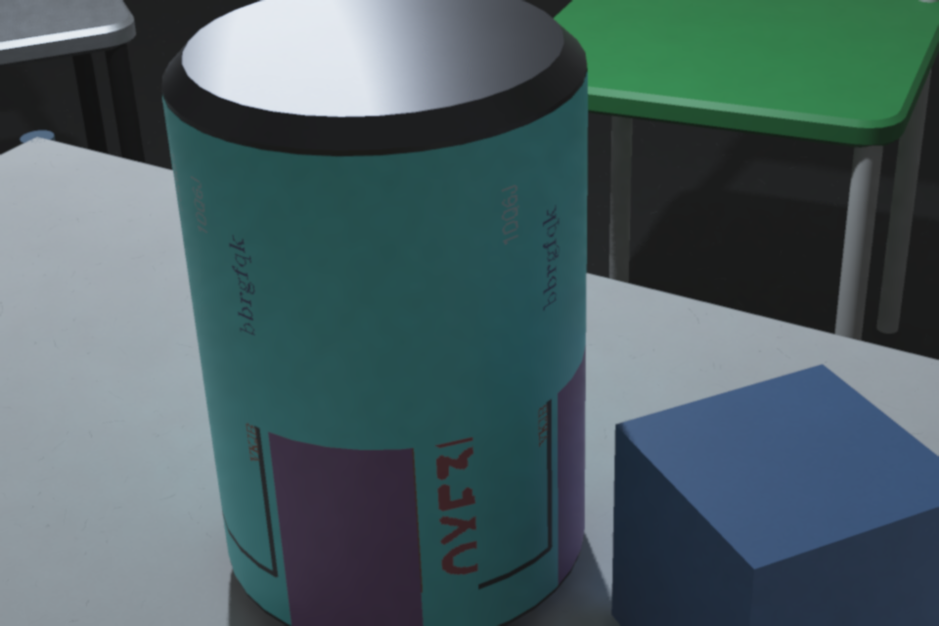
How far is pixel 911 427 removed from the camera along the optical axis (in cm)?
34.6

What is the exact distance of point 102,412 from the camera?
363 millimetres

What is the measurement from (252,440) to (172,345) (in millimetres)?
126

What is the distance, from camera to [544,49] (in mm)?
255

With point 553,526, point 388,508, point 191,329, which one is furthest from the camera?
point 191,329

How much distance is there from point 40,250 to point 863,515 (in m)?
0.27

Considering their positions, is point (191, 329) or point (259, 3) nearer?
point (259, 3)

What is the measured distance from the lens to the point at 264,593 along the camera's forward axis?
0.948ft

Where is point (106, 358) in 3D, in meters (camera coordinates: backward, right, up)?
(-0.384, -0.093, -0.012)

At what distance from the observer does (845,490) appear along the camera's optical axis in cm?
25.3

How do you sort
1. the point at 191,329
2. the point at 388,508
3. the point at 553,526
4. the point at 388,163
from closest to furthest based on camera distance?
the point at 388,163 < the point at 388,508 < the point at 553,526 < the point at 191,329

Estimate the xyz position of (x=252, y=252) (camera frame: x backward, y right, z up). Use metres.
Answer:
(-0.246, -0.035, 0.010)

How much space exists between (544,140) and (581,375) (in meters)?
0.06

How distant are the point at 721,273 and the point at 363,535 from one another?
1953mm

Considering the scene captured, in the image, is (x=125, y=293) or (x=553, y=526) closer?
(x=553, y=526)

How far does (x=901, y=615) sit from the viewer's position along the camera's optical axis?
258 mm

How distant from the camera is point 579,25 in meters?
1.76

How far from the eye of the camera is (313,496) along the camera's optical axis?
0.27 metres

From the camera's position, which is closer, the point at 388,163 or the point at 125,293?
the point at 388,163

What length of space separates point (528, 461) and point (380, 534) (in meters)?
0.03

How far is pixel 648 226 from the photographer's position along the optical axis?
7.605 feet

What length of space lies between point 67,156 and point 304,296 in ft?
0.91

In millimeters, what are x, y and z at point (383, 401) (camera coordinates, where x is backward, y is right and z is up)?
(-254, -14, -15)
